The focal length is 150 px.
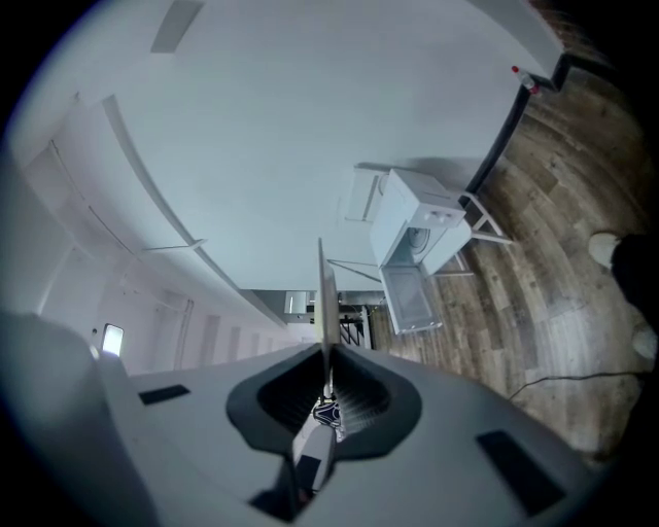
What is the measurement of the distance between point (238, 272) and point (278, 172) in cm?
127.6

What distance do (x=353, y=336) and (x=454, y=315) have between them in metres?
3.085

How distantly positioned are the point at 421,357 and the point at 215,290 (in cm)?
264.9

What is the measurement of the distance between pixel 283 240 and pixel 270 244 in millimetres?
131

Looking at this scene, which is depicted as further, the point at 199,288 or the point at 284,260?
the point at 199,288

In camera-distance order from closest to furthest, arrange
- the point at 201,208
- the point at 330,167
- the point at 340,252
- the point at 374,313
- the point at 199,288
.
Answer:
1. the point at 330,167
2. the point at 201,208
3. the point at 340,252
4. the point at 199,288
5. the point at 374,313

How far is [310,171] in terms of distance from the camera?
720 mm

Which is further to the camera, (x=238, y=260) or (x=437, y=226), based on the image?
(x=238, y=260)

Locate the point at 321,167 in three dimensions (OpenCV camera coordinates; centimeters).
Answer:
(-4.4, -49.3, 70.2)

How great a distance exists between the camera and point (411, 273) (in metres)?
0.810

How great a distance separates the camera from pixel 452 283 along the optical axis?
3.335 feet

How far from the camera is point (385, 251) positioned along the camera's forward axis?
2.433ft

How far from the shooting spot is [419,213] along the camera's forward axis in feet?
1.620

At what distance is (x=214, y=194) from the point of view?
768mm

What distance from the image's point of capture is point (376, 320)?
8.251 ft

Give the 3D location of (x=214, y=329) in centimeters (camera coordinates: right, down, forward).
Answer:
(-273.7, 152.4, 301.5)

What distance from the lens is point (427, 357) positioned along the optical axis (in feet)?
3.831

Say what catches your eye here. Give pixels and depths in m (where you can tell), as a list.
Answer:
- boxy white microwave [411, 232]: 0.839 m
- round white plate [323, 301]
